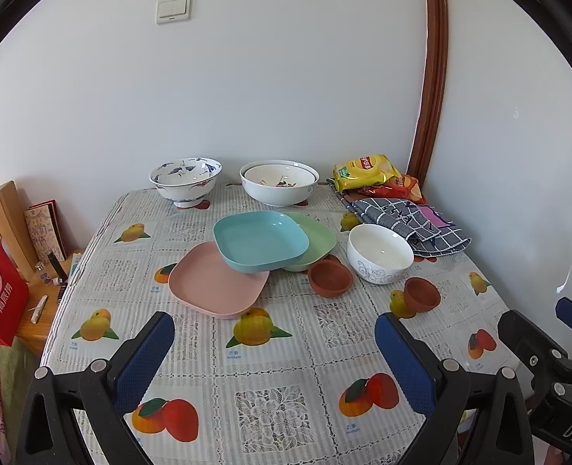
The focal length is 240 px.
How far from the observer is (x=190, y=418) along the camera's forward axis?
19.0cm

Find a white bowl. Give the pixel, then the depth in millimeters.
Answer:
(380, 252), 427 millimeters

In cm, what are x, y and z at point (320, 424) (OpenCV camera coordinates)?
(4.1, 21.2, 20.3)

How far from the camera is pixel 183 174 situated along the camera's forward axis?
1.967ft

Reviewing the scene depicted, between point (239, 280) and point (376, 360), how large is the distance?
0.771ft

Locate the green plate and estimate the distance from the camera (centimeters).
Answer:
(318, 240), 46.0 centimeters

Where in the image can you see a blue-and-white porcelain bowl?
(186,181)

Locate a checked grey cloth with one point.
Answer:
(408, 220)

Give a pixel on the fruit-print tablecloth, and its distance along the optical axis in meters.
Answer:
(271, 400), 0.225 meters

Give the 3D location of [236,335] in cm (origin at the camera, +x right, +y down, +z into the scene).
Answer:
(-6.5, 13.7, 29.4)

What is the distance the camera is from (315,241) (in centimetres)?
45.9

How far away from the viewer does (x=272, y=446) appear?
0.178 m

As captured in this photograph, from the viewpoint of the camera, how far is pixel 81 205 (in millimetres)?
573

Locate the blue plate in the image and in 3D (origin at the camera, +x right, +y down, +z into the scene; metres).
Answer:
(260, 242), at (-0.043, 0.016, 0.401)

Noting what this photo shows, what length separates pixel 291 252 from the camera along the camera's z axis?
0.375m

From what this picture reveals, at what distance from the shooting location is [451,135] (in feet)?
2.006

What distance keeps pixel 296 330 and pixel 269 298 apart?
0.067m

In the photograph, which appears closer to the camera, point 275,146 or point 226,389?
point 226,389

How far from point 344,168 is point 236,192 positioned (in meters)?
0.310

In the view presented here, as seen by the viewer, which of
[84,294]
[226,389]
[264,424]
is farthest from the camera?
[84,294]

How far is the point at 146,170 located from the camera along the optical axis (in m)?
0.597

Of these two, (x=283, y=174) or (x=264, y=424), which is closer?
(x=264, y=424)

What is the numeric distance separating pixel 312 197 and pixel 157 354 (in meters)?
0.591
